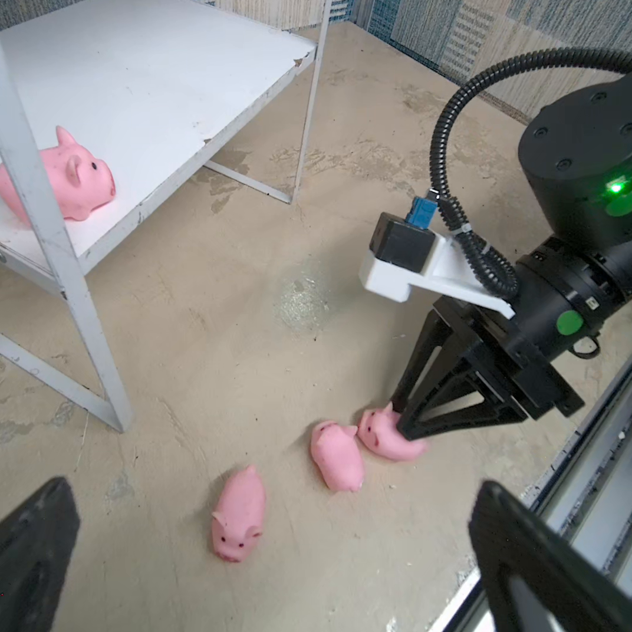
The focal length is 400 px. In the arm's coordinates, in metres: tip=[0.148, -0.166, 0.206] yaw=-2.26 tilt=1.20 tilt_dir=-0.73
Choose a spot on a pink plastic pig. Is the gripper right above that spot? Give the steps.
Pink plastic pig: at (239, 512)
Where the gripper would land: (239, 598)
Offset right in the picture ≈ -0.004 m
Offset up in the picture ≈ 0.037 m
Picture right, in the arm's axes = (cos(yaw), sin(yaw)) = (cos(-2.26), sin(-2.26)) = (-0.636, -0.772)
Picture up, in the arm's axes = (-sin(yaw), cos(yaw)) = (0.772, -0.636)
Move = offset right * picture right + offset up * picture up = -0.004 * (-0.636, -0.772) + 0.037 * (0.772, -0.636) = (0.031, -0.020) m
New position = tip + move = (0.148, -0.166) + (0.031, -0.020) = (0.179, -0.186) m
Distance to move = sqrt(0.031^2 + (-0.020)^2) = 0.037 m
Lined up (within 0.02 m)? 0.037 >= 0.02, so no
